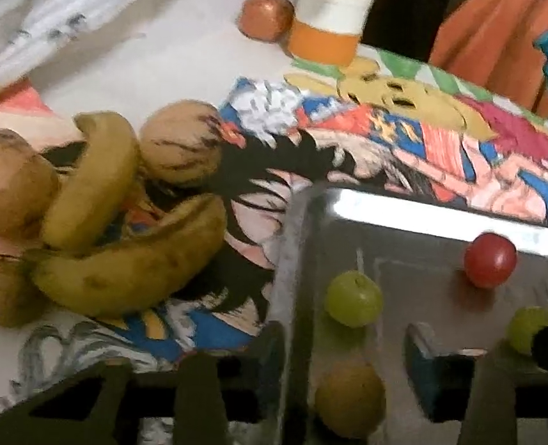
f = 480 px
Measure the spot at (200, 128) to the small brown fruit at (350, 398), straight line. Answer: It comes to 15.8 cm.
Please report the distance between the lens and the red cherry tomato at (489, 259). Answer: The camera is 23.4 cm from the red cherry tomato at (489, 259).
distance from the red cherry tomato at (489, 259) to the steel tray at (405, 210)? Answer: Around 6.5 cm, point to point.
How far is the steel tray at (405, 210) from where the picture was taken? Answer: 28.1 cm from the camera.
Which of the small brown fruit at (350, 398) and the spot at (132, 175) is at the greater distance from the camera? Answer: The farther one is the spot at (132, 175).
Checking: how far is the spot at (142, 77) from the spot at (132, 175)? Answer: Around 18.8 cm, point to point.
